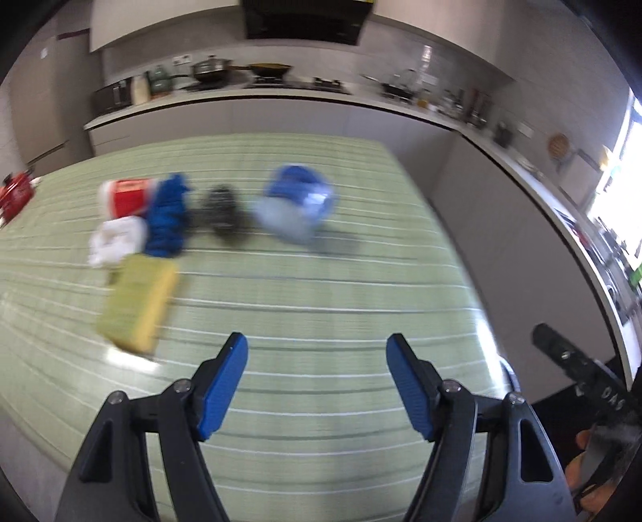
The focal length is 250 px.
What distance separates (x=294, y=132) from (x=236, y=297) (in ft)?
5.140

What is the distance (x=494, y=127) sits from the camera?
1.432 metres

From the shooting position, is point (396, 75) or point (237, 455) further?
point (396, 75)

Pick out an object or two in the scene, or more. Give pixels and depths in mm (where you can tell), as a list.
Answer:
- green striped tablecloth (321, 281): 260 mm
- blue-and-clear plastic wrapper (299, 205)
- red-and-white cup (126, 197): 243 mm
- yellow sponge (139, 305): 185 mm

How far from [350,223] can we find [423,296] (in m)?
0.139

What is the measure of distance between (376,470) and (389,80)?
7.312 ft

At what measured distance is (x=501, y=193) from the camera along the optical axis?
42.56 inches

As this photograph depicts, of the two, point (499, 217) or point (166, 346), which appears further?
point (499, 217)

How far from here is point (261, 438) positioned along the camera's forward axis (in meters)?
0.152

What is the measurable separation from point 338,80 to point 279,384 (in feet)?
6.545

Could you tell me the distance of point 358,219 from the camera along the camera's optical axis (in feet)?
1.102

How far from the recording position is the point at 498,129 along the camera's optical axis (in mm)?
1326

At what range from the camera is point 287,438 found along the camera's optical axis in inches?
6.09

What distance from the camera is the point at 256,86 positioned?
124.6cm

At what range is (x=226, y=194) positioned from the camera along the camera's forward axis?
290 millimetres

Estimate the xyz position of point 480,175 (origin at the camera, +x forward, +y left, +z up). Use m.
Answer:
(1.243, -1.097, 0.642)

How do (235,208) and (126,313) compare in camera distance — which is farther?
(235,208)

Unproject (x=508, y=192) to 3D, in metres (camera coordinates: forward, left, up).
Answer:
(1.024, -1.121, 0.466)
